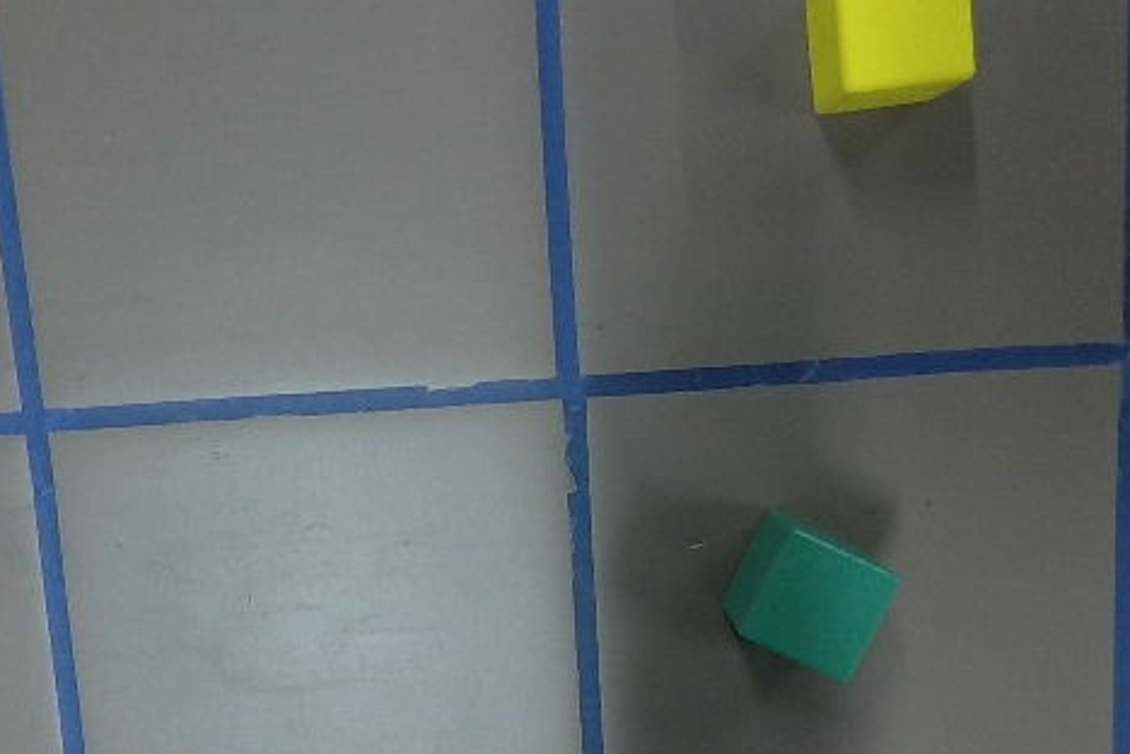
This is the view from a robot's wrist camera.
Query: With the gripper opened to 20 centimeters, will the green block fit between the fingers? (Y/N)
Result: Y
